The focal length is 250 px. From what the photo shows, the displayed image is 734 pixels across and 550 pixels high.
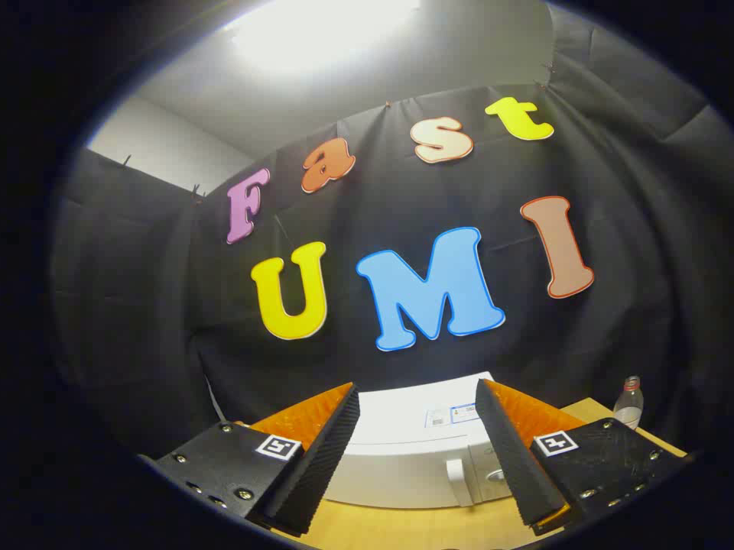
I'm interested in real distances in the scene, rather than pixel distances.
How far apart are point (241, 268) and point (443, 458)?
87.3 centimetres

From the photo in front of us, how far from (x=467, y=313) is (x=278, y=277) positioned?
0.57 m

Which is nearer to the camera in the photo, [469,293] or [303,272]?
[469,293]

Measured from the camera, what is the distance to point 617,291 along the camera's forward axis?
15.60 inches

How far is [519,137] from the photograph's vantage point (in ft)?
1.85

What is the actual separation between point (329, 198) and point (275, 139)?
1933 mm

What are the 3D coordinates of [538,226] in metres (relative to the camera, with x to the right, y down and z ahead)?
(0.419, -0.147, 0.507)

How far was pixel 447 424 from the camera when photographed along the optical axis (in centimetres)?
29.5

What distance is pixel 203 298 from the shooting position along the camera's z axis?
2.844ft

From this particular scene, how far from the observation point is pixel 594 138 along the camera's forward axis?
1.463ft

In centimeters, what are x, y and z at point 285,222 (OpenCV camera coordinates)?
(-28.3, -20.2, 80.7)

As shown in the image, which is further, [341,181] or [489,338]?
[341,181]

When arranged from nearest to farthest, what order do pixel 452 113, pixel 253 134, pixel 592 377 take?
pixel 592 377, pixel 452 113, pixel 253 134

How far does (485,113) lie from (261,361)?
4.054 feet

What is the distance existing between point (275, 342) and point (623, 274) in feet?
3.43

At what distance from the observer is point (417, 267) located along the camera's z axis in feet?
2.00

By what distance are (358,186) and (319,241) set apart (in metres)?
0.22

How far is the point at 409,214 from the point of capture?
647mm

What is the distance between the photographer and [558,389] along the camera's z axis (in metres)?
0.45

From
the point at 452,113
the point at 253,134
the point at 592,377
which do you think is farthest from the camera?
the point at 253,134

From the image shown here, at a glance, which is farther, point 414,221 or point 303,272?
point 303,272

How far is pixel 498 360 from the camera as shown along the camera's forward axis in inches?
19.98

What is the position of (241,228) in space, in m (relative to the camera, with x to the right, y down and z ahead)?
(-0.504, -0.208, 0.886)
